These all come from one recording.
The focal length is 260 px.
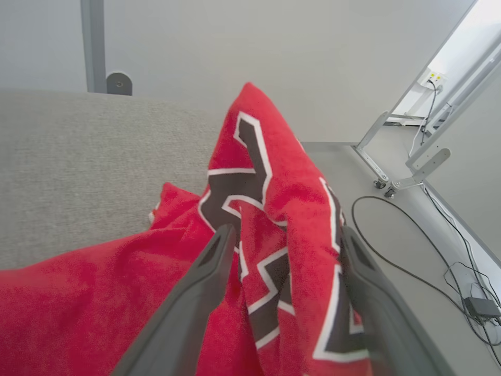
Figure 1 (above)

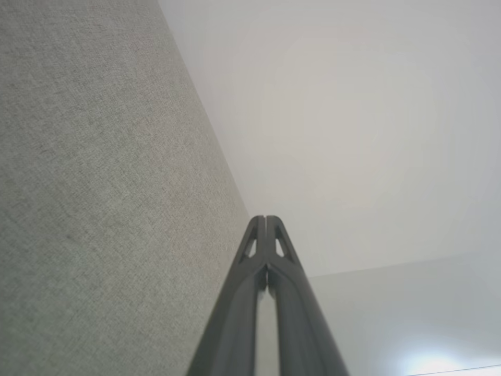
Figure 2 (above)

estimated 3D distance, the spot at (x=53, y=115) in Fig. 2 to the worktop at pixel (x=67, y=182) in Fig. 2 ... 4.3cm
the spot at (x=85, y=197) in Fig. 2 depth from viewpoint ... 17.0cm
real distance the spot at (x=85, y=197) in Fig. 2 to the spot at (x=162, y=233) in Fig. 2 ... 7.2cm
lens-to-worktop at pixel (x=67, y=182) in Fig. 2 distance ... 16.0cm
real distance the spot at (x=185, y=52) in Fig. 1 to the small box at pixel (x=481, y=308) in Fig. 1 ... 101.5cm
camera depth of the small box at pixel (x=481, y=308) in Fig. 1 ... 67.7cm
